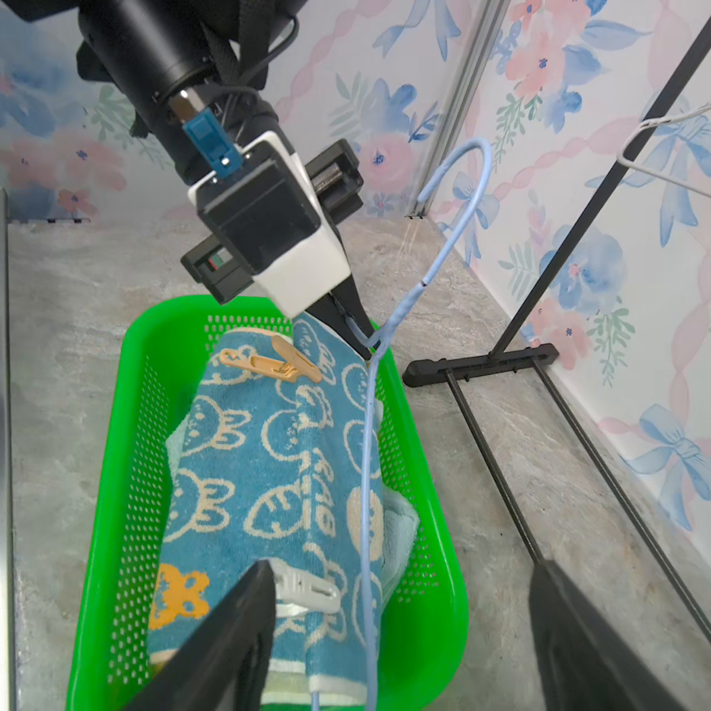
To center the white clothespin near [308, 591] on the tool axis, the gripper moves 6.4 centimetres to the left and 13.9 centimetres down.
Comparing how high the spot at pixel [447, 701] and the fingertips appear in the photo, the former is lower.
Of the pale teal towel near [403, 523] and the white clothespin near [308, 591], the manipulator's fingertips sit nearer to the white clothespin.
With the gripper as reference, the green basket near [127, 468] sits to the left.
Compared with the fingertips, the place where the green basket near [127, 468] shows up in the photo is higher.
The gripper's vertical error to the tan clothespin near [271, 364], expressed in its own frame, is 8.2 centimetres down.
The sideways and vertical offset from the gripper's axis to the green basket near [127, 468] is 22.3 centimetres to the left and 12.3 centimetres down.
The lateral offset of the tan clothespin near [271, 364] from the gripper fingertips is 13.2 centimetres to the left.
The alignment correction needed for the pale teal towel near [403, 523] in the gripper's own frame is 1.0 centimetres to the left and 19.4 centimetres down.
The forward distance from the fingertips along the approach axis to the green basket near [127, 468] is 17.6 centimetres.
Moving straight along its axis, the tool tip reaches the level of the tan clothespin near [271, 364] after 26.0 centimetres.
